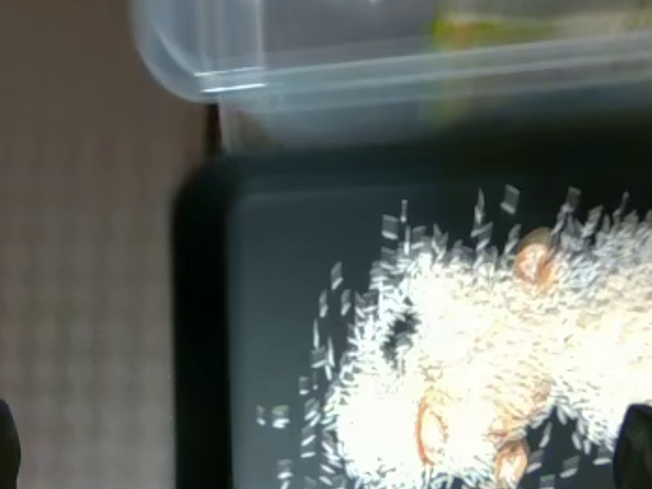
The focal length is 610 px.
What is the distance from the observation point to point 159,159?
278 mm

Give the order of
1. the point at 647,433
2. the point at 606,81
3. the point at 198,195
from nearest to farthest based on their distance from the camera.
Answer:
the point at 647,433 → the point at 606,81 → the point at 198,195

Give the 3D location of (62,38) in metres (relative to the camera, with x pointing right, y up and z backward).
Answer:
(-0.129, 0.101, -0.290)

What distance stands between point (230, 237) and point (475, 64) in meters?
0.143

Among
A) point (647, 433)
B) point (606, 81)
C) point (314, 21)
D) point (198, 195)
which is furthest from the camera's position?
point (314, 21)

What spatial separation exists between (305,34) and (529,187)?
0.119 m

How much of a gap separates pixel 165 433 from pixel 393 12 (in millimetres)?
211

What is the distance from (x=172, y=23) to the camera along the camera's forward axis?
0.176m

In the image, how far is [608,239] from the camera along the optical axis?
248 millimetres

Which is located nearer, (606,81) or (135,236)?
(606,81)

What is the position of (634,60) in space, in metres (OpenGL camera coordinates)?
(0.082, 0.049, -0.162)

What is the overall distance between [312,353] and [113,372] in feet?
0.303

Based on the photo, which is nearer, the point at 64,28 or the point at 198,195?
the point at 198,195

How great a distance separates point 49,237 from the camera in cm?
28.3

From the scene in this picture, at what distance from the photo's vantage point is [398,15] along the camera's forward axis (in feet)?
0.863

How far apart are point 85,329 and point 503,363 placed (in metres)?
0.185

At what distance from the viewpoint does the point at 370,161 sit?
25.7 centimetres

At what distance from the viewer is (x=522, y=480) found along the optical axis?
24.6 centimetres

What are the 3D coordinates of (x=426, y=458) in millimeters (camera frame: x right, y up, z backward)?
(41, -88, -251)

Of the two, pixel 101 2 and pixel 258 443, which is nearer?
pixel 258 443

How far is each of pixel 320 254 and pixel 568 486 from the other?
0.447ft

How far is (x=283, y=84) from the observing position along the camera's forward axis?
0.558 feet

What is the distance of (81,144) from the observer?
11.19 inches
